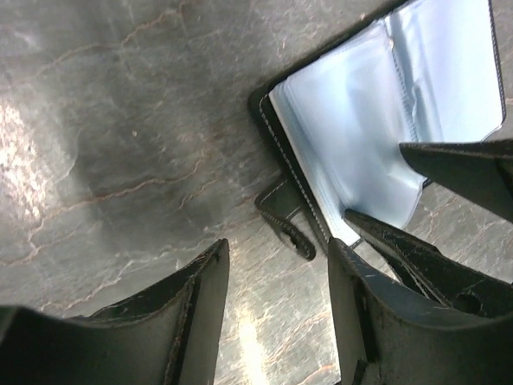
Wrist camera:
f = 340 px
Depth-wise, along the approach, the card holder seen at (x=363, y=136) lies in front of the fingers by 5 cm.
Horizontally, the card holder seen at (x=363, y=136) is offset from the gripper to the right.
